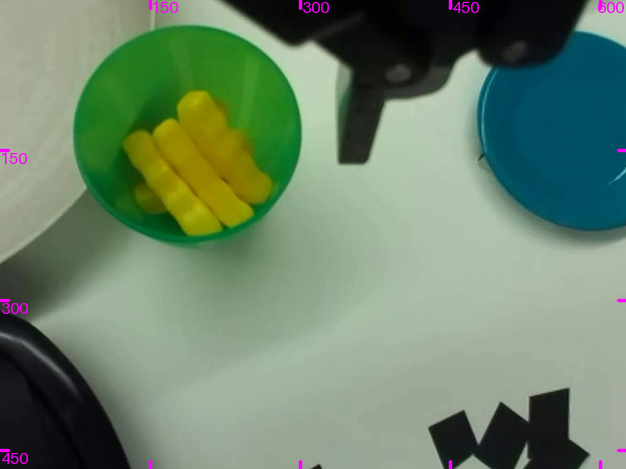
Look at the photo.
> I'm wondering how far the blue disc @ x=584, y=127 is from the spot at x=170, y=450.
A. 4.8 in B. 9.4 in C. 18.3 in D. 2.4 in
B.
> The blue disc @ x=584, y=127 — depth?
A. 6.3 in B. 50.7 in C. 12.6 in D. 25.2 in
C.
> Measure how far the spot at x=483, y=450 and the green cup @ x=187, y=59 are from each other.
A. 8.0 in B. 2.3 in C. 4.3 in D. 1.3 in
A.
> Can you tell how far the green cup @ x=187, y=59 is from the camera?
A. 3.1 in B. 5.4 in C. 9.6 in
C.
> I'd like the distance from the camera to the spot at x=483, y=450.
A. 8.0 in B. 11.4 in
B.
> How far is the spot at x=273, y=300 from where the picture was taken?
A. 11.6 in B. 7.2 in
A.
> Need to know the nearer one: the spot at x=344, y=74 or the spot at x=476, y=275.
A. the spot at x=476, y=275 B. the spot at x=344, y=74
B.
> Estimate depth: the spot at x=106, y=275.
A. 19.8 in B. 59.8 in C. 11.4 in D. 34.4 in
C.
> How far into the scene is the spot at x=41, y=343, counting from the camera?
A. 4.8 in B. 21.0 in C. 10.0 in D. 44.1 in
C.
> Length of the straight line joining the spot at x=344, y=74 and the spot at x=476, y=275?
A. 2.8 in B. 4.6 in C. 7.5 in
C.
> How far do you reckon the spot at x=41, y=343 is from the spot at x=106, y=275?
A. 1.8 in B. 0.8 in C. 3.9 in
A.
